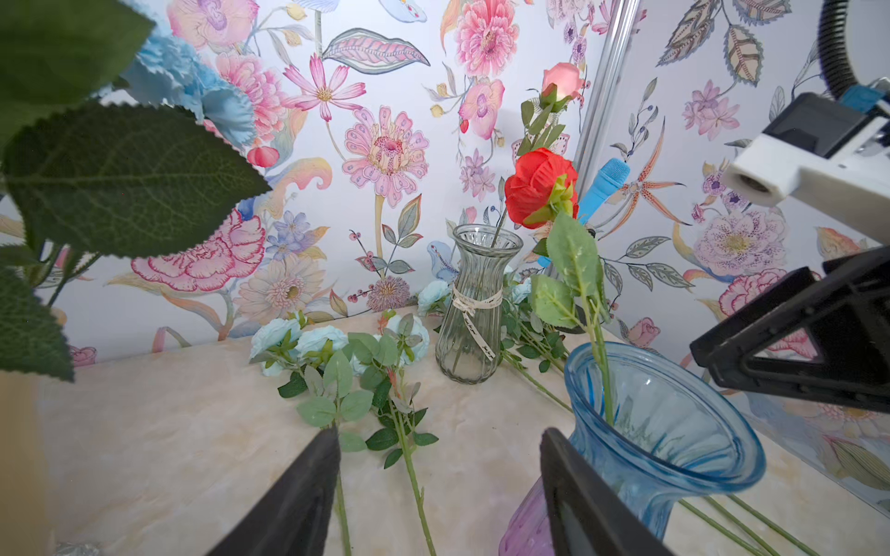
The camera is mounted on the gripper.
Question: In the OpenGL convention, where the camera looks down the negative z axis, which object has the more negative z value, the vase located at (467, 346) or the red rose located at (539, 190)?
Answer: the vase

Question: Cutting a taut straight cable from the camera to each object, which object, the vase or the red rose located at (539, 190), gets the longer cable?
Answer: the vase

Question: Sorting by position in the frame with the lowest in the image listed first, which of the vase or the red rose located at (539, 190) comes first?
Answer: the vase

Question: Reading the picture upward from its lower edge, which comes last, the vase or the red rose located at (539, 190)?
Answer: the red rose

